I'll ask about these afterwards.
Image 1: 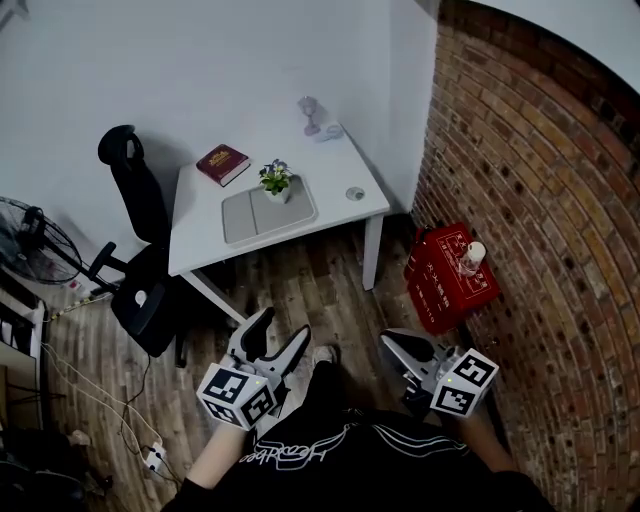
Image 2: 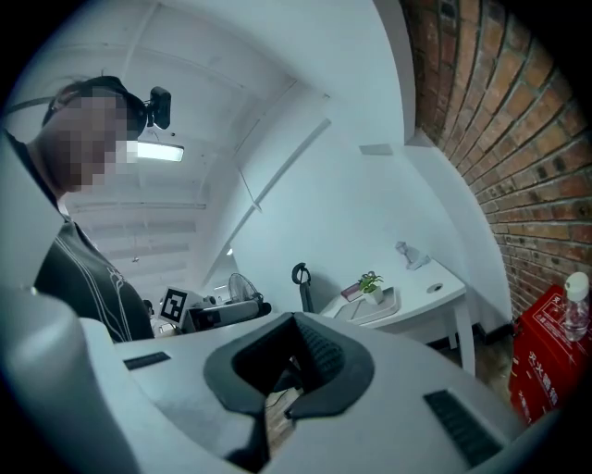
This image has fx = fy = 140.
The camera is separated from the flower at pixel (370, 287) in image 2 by 22 inches.
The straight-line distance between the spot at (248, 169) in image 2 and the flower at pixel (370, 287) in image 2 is 74 inches.
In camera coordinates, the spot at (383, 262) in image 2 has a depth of 35 inches.
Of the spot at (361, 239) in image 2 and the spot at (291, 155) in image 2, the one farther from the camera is the spot at (291, 155) in image 2.
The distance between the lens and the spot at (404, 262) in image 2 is 32 inches.
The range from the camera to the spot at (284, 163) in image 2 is 52 inches.
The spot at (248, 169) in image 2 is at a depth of 67 inches.
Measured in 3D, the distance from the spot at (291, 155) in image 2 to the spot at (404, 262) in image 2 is 53 inches.
